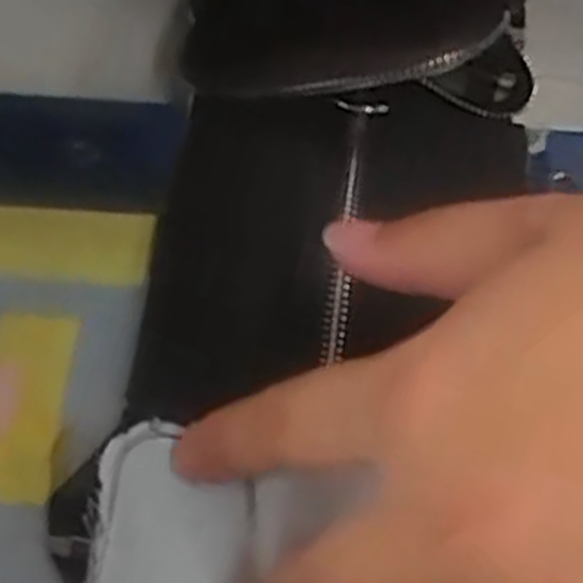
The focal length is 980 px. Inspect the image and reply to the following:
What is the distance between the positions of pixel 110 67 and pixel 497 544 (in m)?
0.255

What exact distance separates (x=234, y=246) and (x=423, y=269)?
0.086 metres

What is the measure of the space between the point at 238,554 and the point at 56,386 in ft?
0.260

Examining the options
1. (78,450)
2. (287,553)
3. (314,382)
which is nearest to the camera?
(314,382)

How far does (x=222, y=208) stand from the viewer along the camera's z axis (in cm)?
32.2

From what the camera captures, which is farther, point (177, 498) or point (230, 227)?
point (230, 227)

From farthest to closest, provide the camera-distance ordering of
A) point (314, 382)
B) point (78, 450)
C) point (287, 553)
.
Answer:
1. point (78, 450)
2. point (287, 553)
3. point (314, 382)

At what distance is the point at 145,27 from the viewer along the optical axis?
15.07 inches

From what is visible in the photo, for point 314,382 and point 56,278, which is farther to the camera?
point 56,278

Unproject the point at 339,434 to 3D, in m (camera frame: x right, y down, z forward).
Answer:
(0.011, 0.031, 0.213)

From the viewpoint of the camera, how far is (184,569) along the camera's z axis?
0.865 feet

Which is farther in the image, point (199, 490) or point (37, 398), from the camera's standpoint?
point (37, 398)

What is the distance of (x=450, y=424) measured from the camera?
192 mm

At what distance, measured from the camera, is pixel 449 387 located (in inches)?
7.65

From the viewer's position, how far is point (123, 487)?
0.266 meters

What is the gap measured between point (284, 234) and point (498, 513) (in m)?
0.147

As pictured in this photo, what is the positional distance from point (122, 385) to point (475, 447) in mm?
143

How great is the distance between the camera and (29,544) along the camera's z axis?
0.282 meters

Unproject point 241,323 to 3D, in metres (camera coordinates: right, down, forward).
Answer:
(-0.015, 0.010, 0.303)

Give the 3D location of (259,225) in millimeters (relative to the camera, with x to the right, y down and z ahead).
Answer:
(-10, -21, 317)

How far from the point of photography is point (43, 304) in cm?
31.4

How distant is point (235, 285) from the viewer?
308mm
